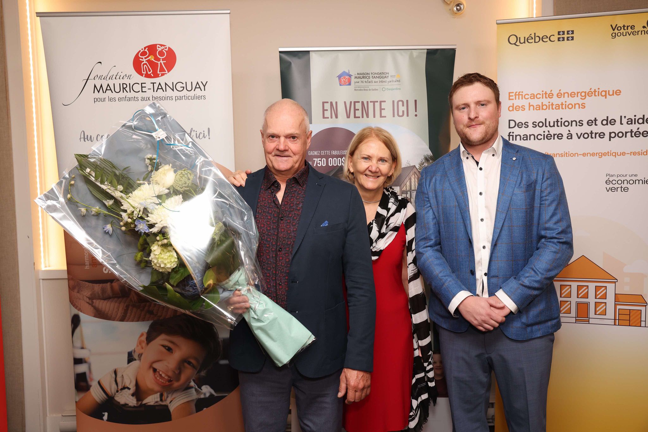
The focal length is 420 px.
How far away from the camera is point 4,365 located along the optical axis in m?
2.99

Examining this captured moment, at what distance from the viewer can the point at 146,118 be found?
1.49 m

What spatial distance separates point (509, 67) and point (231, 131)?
1.80m

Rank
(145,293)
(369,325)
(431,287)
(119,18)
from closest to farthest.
(145,293), (369,325), (431,287), (119,18)

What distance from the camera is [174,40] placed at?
2588 mm

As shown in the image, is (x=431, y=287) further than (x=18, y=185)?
No

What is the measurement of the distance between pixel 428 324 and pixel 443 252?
0.49m

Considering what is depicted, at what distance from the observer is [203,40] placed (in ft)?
8.49

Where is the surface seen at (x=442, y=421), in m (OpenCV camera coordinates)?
(0.79, 1.37, 2.81)

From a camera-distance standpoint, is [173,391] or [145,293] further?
[173,391]

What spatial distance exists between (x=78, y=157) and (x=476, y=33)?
9.56ft

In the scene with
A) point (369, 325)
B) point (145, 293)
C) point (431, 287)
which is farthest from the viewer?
point (431, 287)

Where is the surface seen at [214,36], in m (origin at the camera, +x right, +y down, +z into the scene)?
(-0.67, -1.10, 2.59)

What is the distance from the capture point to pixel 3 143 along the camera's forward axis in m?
2.92

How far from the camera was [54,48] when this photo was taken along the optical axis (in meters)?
2.56

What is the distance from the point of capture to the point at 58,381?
10.0 feet

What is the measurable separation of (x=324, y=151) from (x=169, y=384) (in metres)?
1.76

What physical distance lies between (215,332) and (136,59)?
68.8 inches

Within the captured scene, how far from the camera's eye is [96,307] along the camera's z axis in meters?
2.58

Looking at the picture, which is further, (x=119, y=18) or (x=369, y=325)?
(x=119, y=18)

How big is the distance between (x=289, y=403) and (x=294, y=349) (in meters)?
0.34

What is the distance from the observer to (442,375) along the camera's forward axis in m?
2.77

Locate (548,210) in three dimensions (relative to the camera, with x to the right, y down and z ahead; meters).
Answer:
(1.02, -0.02, 1.91)
